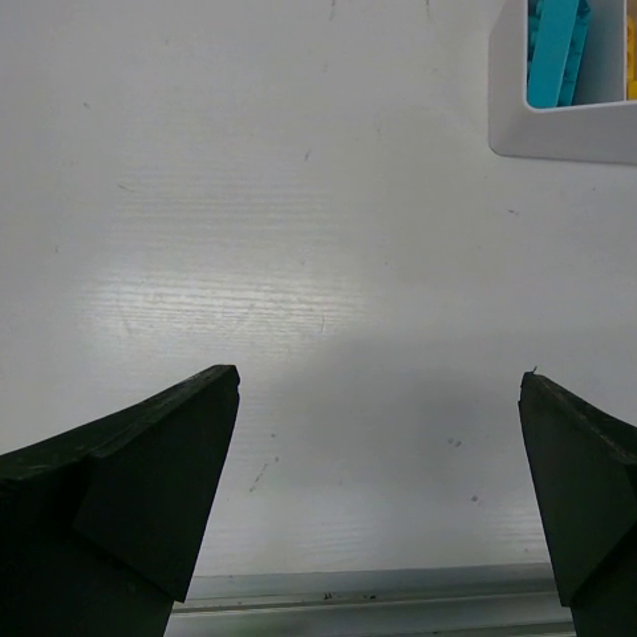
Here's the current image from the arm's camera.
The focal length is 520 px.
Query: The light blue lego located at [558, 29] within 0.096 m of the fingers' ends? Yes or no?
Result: No
